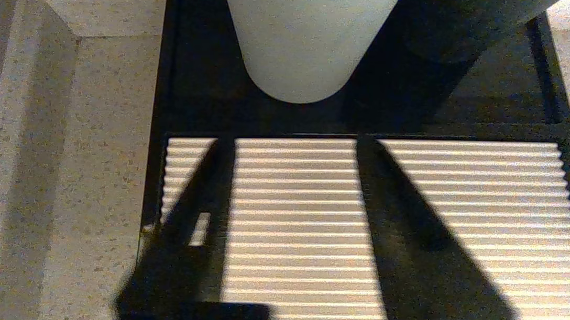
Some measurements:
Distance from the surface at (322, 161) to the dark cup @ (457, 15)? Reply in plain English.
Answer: Looks like 9.7 cm.
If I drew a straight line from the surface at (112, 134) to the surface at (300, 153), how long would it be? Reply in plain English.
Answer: Roughly 14.9 cm.
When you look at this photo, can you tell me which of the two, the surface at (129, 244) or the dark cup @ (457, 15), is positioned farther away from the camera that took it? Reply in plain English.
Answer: The surface at (129, 244) is farther.
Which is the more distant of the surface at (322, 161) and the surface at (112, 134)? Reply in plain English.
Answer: I think the surface at (112, 134).
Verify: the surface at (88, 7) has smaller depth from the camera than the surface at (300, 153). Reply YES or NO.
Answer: NO.
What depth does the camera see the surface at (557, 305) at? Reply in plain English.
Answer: I'd say 16.3 cm.
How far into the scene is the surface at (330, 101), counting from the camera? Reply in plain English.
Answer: 18.7 cm, roughly.
